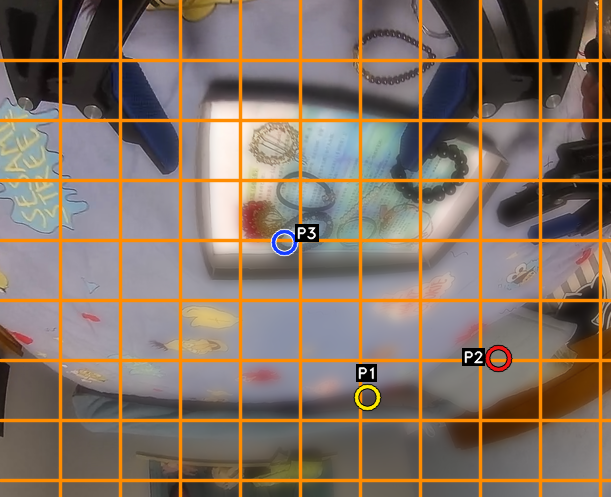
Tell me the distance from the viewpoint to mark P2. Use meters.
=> About 0.771 meters
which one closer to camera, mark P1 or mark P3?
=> Mark P3
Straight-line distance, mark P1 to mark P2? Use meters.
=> About 0.587 meters
